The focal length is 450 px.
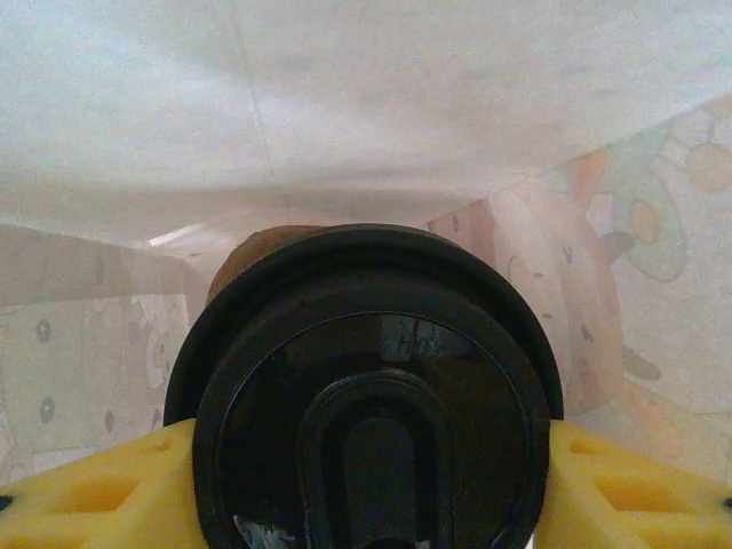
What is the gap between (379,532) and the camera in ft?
0.26

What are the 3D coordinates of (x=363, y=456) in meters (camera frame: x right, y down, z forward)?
(-0.001, 0.032, 0.080)

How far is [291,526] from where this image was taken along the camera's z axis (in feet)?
0.27

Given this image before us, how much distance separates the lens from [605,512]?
0.06 meters

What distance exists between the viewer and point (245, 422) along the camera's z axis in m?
0.08

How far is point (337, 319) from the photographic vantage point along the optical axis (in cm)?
8.1

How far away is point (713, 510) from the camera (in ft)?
0.20

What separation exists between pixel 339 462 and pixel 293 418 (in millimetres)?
11

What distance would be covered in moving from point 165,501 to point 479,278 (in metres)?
0.07

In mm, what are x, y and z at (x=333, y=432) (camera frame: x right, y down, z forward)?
(-6, 27, 80)

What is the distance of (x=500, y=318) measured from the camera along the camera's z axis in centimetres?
9.7

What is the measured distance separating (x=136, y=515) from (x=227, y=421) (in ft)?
0.07

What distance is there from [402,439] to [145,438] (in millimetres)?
47

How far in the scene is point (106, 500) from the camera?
71 mm

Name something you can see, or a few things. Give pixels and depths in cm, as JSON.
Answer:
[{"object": "takeout coffee", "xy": [366, 389], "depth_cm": 8.0}]
